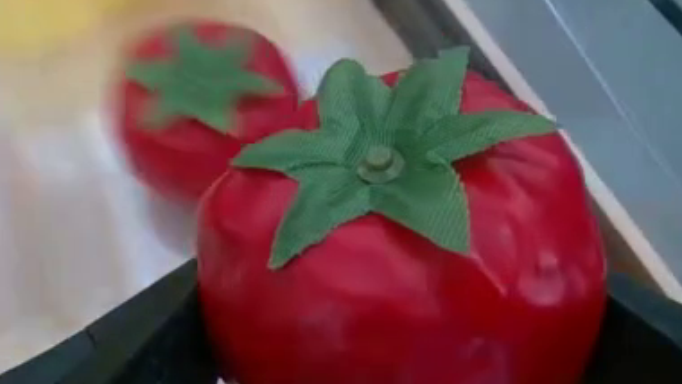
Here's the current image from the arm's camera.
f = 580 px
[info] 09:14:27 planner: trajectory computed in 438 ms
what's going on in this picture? a close-up from a gripper shows a fake red tomato with green leaves between dark jaws, with another one blurry behind it on a pale surface.
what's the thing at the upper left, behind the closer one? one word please tomato
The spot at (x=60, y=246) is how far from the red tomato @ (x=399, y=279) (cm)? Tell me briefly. roughly 18.2 cm
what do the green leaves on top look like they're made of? they look like they're made of woven fabric.
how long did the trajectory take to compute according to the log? it took 438 ms
